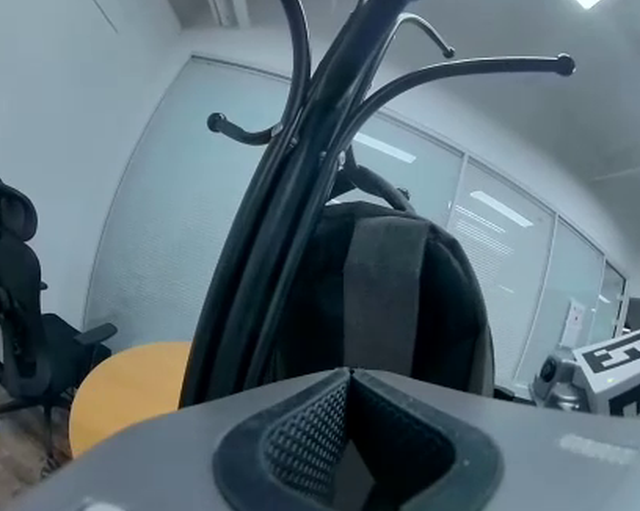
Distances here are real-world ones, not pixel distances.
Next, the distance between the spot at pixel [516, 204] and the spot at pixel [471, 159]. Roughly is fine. That's roughly 0.5 m.
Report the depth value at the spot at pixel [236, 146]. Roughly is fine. Depth: 1.3 m.
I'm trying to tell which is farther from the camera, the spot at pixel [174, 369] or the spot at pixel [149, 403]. The spot at pixel [174, 369] sits farther back.
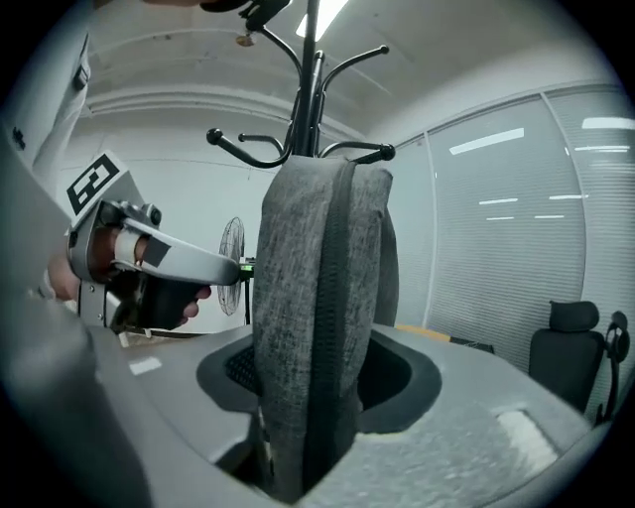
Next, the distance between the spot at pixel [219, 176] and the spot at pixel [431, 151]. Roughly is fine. That's roughly 2.1 m.
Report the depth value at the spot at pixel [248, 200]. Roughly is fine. Depth: 1.6 m.
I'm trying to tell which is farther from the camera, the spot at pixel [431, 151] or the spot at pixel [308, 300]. The spot at pixel [431, 151] sits farther back.
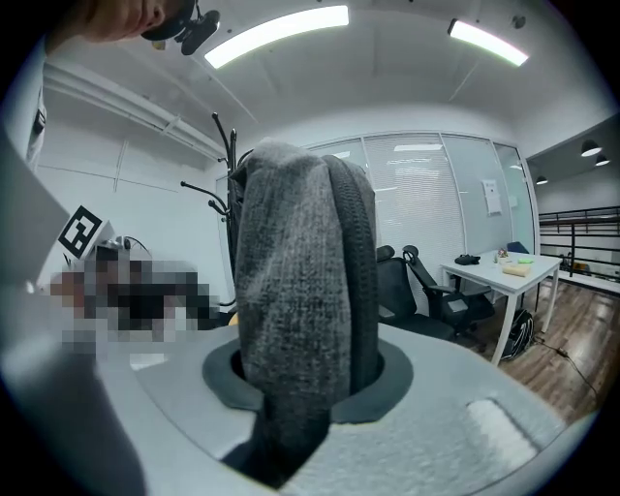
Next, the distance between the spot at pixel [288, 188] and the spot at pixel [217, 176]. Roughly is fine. That's roughly 2.5 m.
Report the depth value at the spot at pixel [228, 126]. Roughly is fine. Depth: 1.8 m.
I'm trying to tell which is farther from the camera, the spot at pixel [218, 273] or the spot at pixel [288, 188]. The spot at pixel [218, 273] sits farther back.
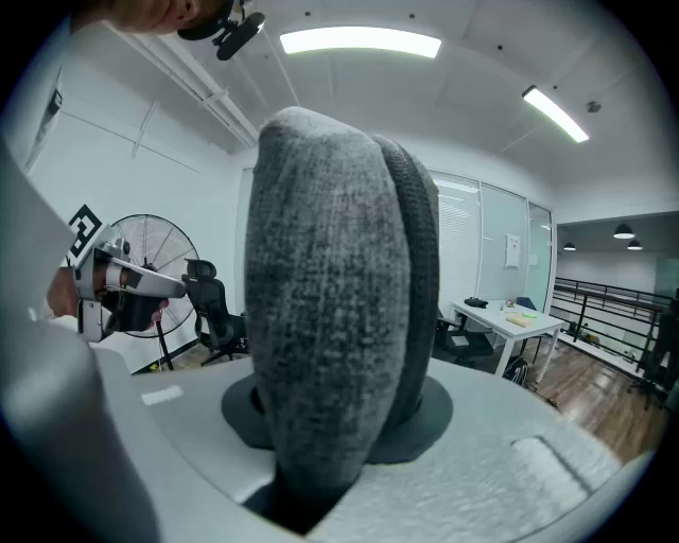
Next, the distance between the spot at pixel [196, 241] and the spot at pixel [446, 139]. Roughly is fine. That's roughly 3.3 m.
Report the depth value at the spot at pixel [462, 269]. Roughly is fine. Depth: 1.7 m.
